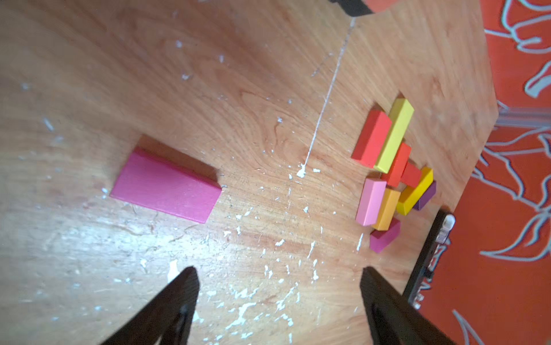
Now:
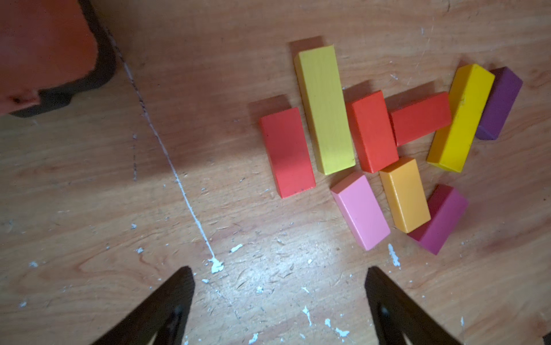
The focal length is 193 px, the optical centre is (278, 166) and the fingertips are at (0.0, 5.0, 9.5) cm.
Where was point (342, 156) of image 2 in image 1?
[386, 164]
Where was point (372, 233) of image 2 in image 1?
[370, 217]
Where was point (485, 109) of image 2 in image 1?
[424, 193]
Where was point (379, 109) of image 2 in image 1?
[406, 155]
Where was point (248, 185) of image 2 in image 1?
[345, 139]
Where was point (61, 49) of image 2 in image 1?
out of view
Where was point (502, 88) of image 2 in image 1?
[431, 189]
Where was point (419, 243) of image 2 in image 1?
[372, 242]
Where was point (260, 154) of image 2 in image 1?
[359, 128]
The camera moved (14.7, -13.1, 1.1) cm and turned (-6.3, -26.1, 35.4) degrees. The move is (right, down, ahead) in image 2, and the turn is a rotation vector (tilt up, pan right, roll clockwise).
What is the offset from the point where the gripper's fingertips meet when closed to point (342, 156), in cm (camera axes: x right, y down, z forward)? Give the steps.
In image 1: (386, 164)
Lens distortion: small
With the camera's turn undone = (386, 164) rotated by (6.3, 26.1, -35.4) degrees = (509, 5)
Disparity in x = 509 − 342 = 167 px
Pixels from centre = 509 − 278 = 231 px
Depth = (focal length × move right − pixels from centre × move ahead) ÷ disparity = (193 × 14.7 − 231 × 1.1) ÷ 167 = (2837.1 − 254.1) ÷ 167 = 2583 ÷ 167 = 15.5 cm
Right of the camera = (x − centre x) × depth ÷ focal length = (342 − 278) × 15.5 ÷ 193 = 5.1 cm
Down from the camera = (y − centre y) × depth ÷ focal length = (156 − 166) × 15.5 ÷ 193 = -0.8 cm
Offset = (right, down, depth) − fingertips = (5.1, -0.8, 15.5) − (0.0, 5.0, 9.5) = (5.1, -5.8, 6.0) cm
If I closed now, would that point be between the fingertips? no
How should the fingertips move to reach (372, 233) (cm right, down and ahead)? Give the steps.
In image 1: (370, 217)
Lens distortion: small
With the camera's turn undone = (370, 217) rotated by (6.3, 26.1, -35.4) degrees = (528, 88)
Disparity in x = 528 − 372 = 156 px
Pixels from centre = 528 − 278 = 250 px
Depth = (focal length × move right − pixels from centre × move ahead) ÷ disparity = (193 × 14.7 − 250 × 1.1) ÷ 156 = (2837.1 − 275) ÷ 156 = 2562.1 ÷ 156 = 16.4 cm
Right of the camera ≈ 8.0 cm
Down from the camera ≈ 5.3 cm
Offset = (right, down, depth) − fingertips = (8.0, 5.3, 16.4) − (0.0, 5.0, 9.5) = (8.0, 0.3, 6.9) cm
If I closed now, would that point be between the fingertips? no
